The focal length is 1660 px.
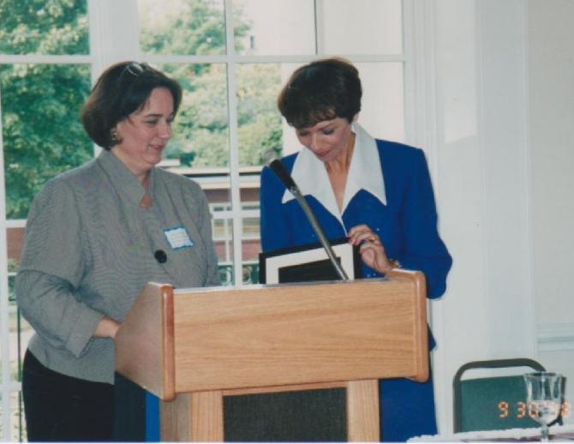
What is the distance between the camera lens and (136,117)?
4.22 metres

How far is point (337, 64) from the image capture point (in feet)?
14.2

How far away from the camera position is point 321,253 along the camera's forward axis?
3.53 meters

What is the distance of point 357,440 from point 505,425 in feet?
6.14

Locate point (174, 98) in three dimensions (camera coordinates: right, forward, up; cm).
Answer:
(-30, 437, 33)

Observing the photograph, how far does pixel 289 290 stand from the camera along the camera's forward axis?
8.93 feet

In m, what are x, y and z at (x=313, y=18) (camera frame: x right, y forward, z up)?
(0.09, 5.75, 0.70)

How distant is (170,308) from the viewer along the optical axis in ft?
8.45

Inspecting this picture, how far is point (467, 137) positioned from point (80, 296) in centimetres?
214

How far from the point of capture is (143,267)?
389 cm

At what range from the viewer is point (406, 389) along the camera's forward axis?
4.23 metres

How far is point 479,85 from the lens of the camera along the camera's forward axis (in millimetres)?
5621

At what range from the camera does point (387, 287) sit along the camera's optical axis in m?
2.86

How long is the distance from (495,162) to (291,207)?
4.95 feet

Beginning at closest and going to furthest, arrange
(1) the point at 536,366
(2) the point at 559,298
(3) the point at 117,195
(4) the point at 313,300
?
(4) the point at 313,300 → (3) the point at 117,195 → (1) the point at 536,366 → (2) the point at 559,298

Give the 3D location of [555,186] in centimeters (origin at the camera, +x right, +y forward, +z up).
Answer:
(95, 585, 13)

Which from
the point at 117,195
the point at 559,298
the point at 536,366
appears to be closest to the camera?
the point at 117,195

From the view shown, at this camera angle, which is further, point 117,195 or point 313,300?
point 117,195

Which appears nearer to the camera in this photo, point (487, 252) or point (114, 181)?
point (114, 181)

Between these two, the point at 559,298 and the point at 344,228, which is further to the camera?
the point at 559,298

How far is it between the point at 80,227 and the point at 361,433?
118 centimetres

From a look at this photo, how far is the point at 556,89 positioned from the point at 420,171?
5.25ft

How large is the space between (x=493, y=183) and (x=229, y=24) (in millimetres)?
1043
